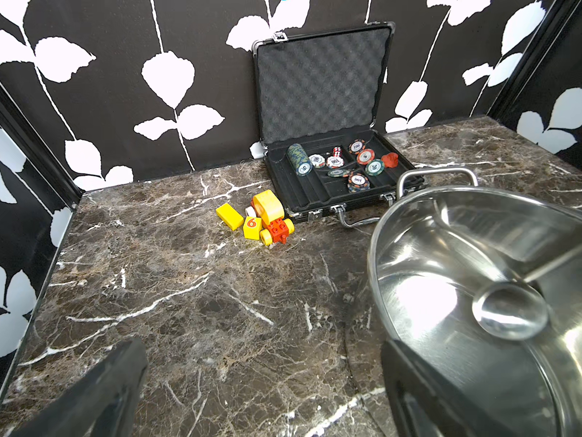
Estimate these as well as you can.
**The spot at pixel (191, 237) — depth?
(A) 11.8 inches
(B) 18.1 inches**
B

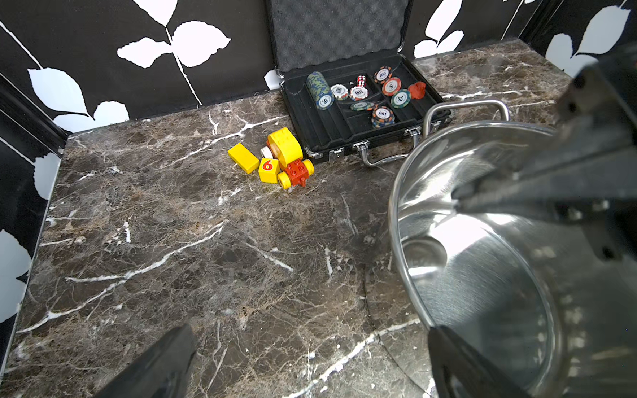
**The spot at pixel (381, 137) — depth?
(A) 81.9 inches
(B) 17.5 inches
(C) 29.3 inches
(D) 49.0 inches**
B

